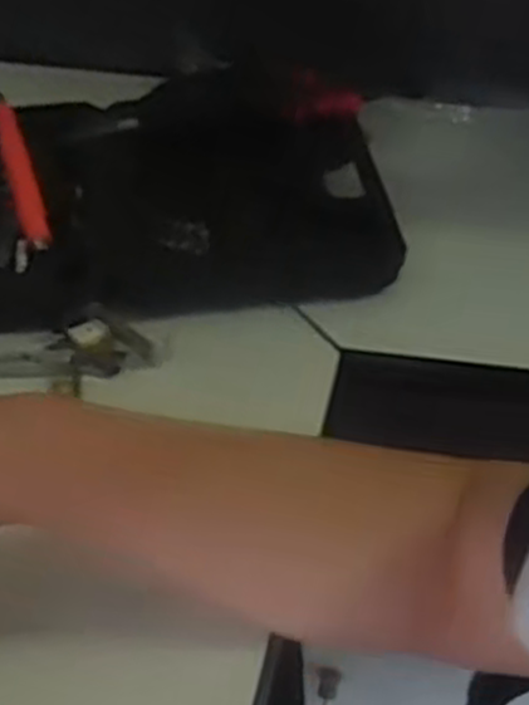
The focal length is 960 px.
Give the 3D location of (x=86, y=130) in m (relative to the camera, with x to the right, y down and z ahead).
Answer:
(-0.114, -0.139, 0.671)

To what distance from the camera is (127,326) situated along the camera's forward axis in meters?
0.555

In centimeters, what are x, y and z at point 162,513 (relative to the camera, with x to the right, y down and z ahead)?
(-3.9, 6.2, 36.7)

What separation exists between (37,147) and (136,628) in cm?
37.0

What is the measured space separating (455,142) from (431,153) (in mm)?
22

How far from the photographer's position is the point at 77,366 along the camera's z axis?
528 millimetres

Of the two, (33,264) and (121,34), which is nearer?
(33,264)

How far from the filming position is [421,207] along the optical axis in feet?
2.146

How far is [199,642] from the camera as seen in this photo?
15.59 inches

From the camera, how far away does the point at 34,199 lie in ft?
2.037

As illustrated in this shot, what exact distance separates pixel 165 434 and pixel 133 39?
1.603 feet

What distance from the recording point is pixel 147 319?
0.562 meters

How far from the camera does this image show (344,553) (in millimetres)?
374

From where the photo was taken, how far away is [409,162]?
684 mm

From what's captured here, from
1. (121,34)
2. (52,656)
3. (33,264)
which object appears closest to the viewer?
(52,656)

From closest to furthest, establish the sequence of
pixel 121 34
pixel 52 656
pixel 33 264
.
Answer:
pixel 52 656 < pixel 33 264 < pixel 121 34

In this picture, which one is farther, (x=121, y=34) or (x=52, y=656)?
(x=121, y=34)

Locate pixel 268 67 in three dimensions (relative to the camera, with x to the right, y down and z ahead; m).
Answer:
(0.005, -0.188, 0.695)

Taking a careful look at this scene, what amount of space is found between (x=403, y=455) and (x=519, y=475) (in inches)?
2.03

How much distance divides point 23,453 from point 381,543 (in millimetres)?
141

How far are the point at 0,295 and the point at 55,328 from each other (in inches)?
1.35

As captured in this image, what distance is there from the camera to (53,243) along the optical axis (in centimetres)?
59.1
